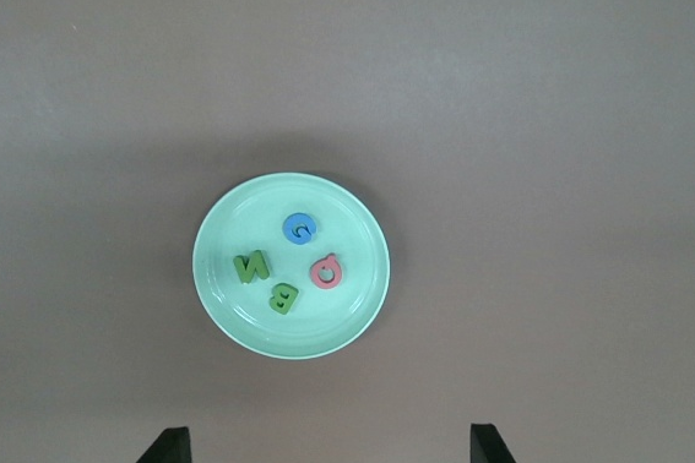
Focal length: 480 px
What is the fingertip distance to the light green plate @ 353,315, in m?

0.345

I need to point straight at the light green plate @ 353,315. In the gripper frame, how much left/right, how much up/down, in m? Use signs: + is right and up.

(0.005, -0.038)

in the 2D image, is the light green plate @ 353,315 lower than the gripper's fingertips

no

